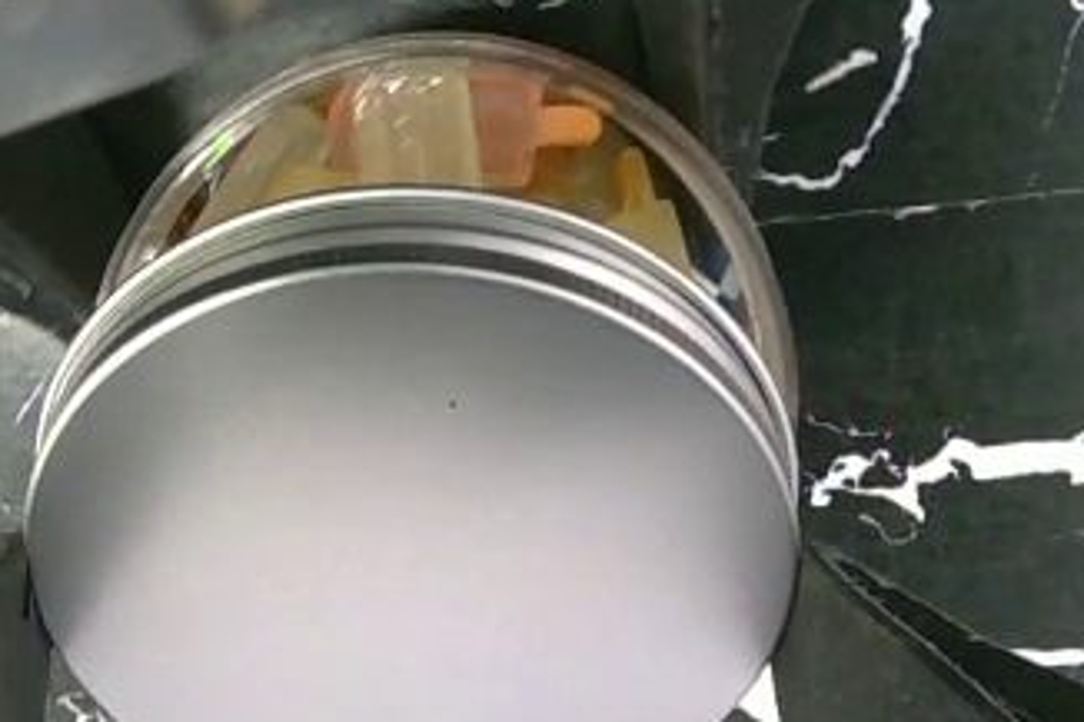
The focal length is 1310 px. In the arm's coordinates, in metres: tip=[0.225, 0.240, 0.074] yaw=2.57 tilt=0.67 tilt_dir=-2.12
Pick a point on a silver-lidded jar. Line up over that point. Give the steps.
Silver-lidded jar: pixel (410, 517)
Going straight down, the gripper lands at: (413, 569)
Gap right in the image ≈ 0.001 m
Gap up in the image ≈ 0.011 m
Image right, in the arm's axes = (cos(yaw), sin(yaw)) = (cos(2.57), sin(2.57)) = (-0.841, 0.541)
Image up, in the arm's axes = (-sin(yaw), cos(yaw)) = (-0.541, -0.841)
Move = gap right · image right + gap up · image up = 0.001 · (-0.841, 0.541) + 0.011 · (-0.541, -0.841) = (-0.007, -0.009) m
New position = tip + move = (0.225, 0.240) + (-0.007, -0.009) = (0.218, 0.231) m
Length of the move = √((-0.007)² + (-0.009)²) = 0.011 m
Lined up before the move (within 0.02 m)? 0.011 < 0.02, so yes
